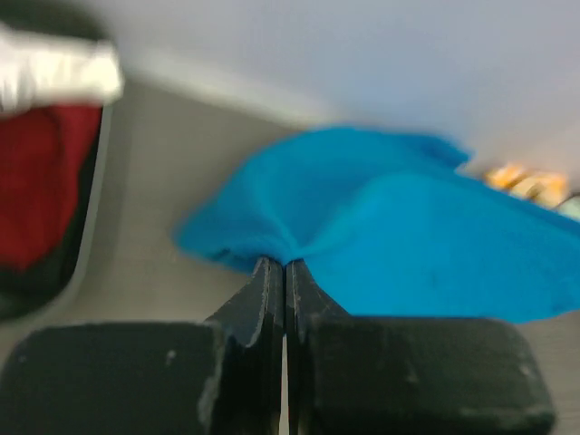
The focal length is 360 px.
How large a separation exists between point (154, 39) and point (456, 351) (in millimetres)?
497

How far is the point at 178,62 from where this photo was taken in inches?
18.36

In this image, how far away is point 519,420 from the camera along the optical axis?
0.095ft

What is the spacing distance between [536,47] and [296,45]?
301 mm

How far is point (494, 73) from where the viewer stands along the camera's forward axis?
0.482 meters

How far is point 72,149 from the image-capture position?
33.5cm

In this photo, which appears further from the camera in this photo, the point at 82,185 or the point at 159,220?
the point at 159,220

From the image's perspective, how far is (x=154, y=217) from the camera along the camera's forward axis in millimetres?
419

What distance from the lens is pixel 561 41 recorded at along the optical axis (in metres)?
0.434

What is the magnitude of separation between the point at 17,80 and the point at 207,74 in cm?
22.8

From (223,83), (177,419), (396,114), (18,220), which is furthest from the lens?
(396,114)

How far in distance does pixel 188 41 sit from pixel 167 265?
0.275m

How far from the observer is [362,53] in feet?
1.482

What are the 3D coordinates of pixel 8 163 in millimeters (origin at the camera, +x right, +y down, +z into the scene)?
(-250, -49, 311)

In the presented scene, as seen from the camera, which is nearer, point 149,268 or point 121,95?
point 149,268

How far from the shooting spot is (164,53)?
453mm

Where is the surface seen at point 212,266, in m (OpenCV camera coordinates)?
(-0.095, 0.057, 0.431)

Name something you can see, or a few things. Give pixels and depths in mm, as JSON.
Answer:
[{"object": "red shirt", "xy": [36, 181], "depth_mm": 318}]
